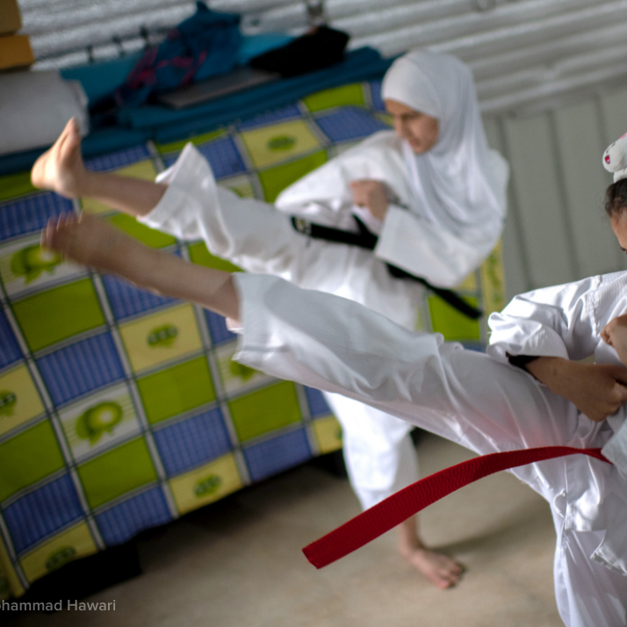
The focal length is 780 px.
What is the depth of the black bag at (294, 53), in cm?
290.8
